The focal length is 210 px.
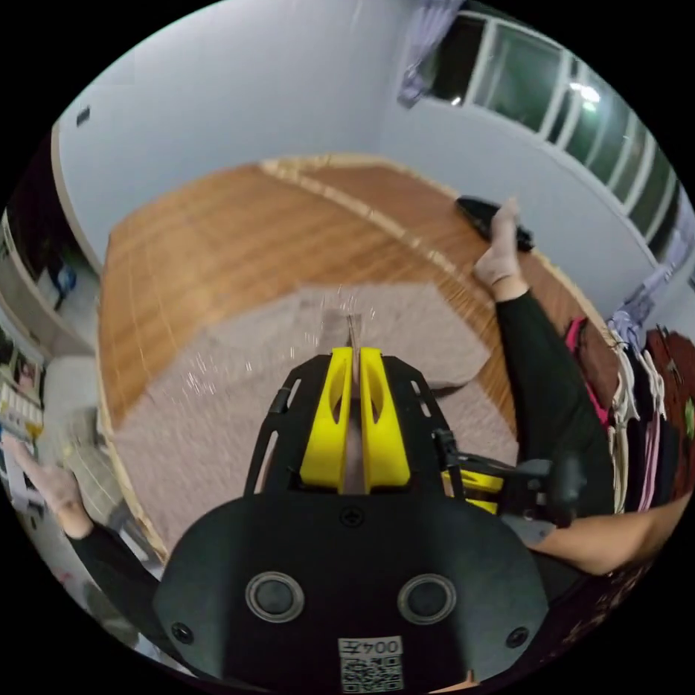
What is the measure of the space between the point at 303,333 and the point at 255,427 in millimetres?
179

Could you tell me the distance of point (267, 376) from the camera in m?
0.322

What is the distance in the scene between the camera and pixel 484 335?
1.406 feet

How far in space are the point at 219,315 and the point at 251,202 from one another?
54.3 centimetres

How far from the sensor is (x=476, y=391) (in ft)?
1.164

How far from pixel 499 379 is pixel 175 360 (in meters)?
0.650

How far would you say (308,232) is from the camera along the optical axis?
1.770 feet

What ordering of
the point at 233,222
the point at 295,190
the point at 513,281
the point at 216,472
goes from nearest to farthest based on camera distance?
the point at 216,472 → the point at 513,281 → the point at 233,222 → the point at 295,190

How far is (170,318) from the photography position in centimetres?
35.7

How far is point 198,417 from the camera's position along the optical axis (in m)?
0.270

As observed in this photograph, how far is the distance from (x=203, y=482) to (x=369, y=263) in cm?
55.2

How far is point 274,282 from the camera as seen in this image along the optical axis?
433mm

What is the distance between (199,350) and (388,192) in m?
0.945

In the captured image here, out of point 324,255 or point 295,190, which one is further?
point 295,190

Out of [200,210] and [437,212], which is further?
[437,212]

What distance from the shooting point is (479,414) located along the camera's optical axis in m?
0.333

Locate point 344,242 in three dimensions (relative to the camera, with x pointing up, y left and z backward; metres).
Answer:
(0.285, 0.008, -0.531)

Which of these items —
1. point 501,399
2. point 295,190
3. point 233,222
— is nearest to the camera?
point 501,399

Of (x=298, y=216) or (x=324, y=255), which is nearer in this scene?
(x=324, y=255)

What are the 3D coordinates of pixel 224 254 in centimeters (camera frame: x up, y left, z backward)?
(24.7, 32.5, -46.9)

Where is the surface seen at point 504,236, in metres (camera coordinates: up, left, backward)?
(0.308, -0.430, -0.433)

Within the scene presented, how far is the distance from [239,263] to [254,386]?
0.328m

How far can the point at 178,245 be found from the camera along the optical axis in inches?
19.10
